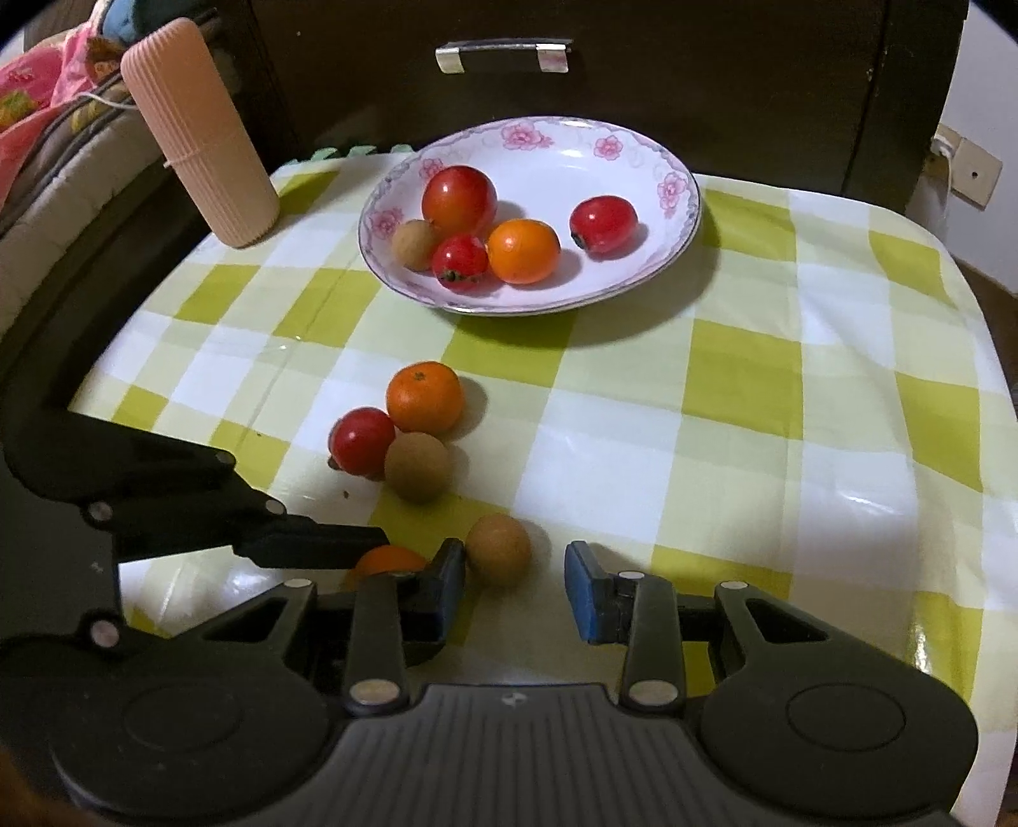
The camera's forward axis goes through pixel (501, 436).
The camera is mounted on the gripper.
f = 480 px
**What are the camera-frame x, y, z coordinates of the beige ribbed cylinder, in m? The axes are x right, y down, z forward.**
-0.211, -0.207, 0.196

